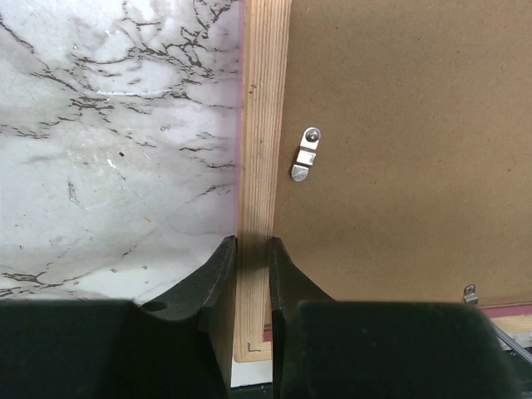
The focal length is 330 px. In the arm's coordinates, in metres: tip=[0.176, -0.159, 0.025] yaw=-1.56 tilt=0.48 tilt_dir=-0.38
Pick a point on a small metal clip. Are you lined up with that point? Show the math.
Small metal clip: pixel (309, 143)
Spot straight below the gripper: (254, 244)
Error right in the image ≈ 0.025 m
Error up in the image ≈ 0.046 m
Image right, in the arm's axes = (cos(yaw), sin(yaw)) = (cos(-1.56), sin(-1.56)) = (0.011, -1.000)
Image up, in the arm's axes = (-sin(yaw), cos(yaw)) = (1.000, 0.011)
Move = error right · image right + error up · image up = 0.025 · (0.011, -1.000) + 0.046 · (1.000, 0.011) = (0.046, -0.024) m
Goal = tip + move = (0.176, -0.159) + (0.046, -0.024) = (0.222, -0.183) m
Length of the move = √(0.046² + (-0.024)²) = 0.052 m
Lined up (within 0.02 m)? 0.052 ≥ 0.02, so no
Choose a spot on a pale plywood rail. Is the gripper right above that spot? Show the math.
Pale plywood rail: pixel (267, 16)
Spot straight below the gripper: (254, 244)
Error right in the image ≈ 0.006 m
Error up in the image ≈ 0.091 m
Image right, in the arm's axes = (cos(yaw), sin(yaw)) = (cos(-1.56), sin(-1.56)) = (0.011, -1.000)
Image up, in the arm's axes = (-sin(yaw), cos(yaw)) = (1.000, 0.011)
Move = error right · image right + error up · image up = 0.006 · (0.011, -1.000) + 0.091 · (1.000, 0.011) = (0.091, -0.005) m
Goal = tip + move = (0.176, -0.159) + (0.091, -0.005) = (0.267, -0.164) m
Length of the move = √(0.091² + (-0.005)²) = 0.091 m
Lined up (within 0.02 m)? 0.091 ≥ 0.02, so no
